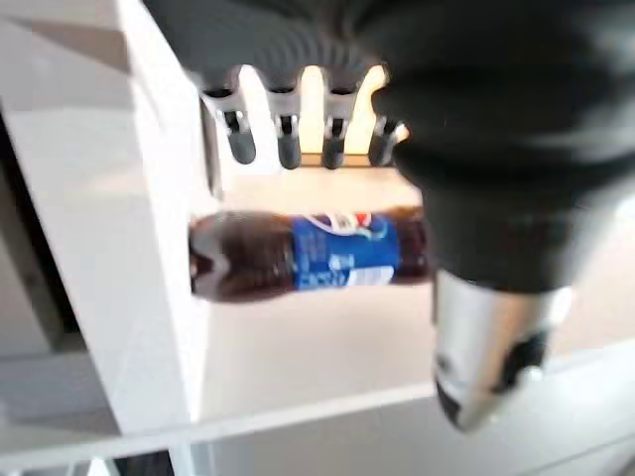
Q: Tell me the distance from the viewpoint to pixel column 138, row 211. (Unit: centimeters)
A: 8.3 cm from the camera.
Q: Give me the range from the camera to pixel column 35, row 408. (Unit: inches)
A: Somewhere near 4.3 in.
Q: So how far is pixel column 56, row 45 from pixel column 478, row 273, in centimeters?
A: Straight line: 9.9 cm.
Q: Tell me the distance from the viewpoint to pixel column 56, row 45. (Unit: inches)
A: Around 2.5 in.
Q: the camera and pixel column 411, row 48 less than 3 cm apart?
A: no
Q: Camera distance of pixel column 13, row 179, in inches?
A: Depth: 3.2 in.
